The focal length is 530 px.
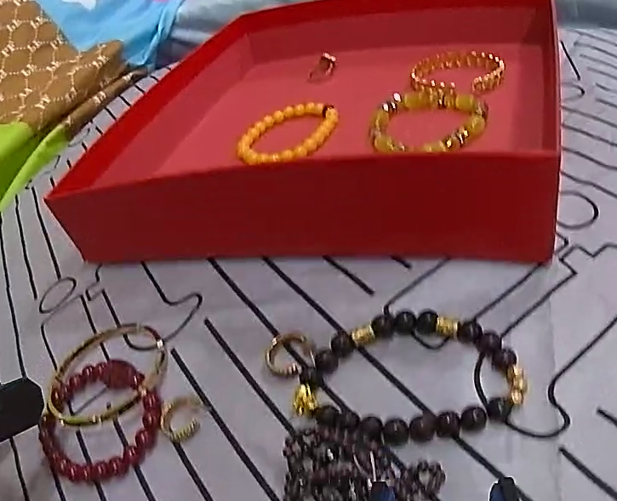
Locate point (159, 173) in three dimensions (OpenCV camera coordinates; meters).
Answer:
(-0.097, -0.053, 0.332)

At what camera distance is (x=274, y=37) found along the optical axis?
0.411 m

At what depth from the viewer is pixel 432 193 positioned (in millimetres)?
180

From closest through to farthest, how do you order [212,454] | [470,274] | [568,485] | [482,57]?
[568,485] → [212,454] → [470,274] → [482,57]

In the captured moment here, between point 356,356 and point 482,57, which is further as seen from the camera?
point 482,57

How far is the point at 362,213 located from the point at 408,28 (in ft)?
0.776

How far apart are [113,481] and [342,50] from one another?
0.341 m

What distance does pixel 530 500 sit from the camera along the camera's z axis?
0.125 metres

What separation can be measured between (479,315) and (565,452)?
0.060m

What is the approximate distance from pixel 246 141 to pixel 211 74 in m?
0.101

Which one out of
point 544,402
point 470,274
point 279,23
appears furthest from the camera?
point 279,23

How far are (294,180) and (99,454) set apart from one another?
0.129 meters

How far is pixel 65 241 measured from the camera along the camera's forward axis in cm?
32.0

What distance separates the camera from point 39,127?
470 mm

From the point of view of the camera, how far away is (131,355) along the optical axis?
221mm

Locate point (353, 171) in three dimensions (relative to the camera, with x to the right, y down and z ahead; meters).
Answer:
(0.015, -0.028, 0.184)

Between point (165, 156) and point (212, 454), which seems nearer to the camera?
point (212, 454)

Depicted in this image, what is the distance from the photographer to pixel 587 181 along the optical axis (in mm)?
217

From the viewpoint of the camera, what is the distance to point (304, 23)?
39.5 centimetres

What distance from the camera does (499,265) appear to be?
7.57 inches

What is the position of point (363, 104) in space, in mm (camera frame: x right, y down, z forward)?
(31, -92, 322)

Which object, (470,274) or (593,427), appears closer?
(593,427)

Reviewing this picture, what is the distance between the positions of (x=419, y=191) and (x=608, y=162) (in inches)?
4.47
